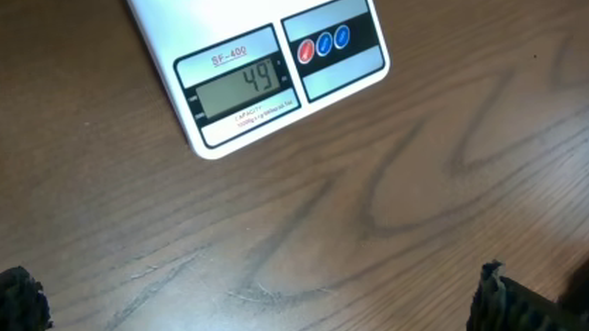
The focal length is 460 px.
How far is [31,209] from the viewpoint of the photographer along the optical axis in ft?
0.776

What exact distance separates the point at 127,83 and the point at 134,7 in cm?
4.4

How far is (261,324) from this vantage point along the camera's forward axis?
11.64 inches

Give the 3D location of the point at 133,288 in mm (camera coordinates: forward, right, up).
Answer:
(260, -93, -70)

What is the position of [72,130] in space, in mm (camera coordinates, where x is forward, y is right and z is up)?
(245, -123, 19)

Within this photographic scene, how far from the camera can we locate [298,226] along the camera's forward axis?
0.307 metres

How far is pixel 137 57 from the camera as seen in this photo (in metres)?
0.260

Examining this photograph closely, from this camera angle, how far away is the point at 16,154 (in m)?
0.233

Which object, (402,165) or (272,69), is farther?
(402,165)

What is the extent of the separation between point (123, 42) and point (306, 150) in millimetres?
134

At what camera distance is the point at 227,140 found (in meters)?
0.269

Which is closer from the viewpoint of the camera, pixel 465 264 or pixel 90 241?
pixel 90 241

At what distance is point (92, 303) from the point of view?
0.822 feet

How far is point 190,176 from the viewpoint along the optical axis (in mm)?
275

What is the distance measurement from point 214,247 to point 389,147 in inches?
5.75

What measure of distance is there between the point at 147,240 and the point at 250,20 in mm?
143

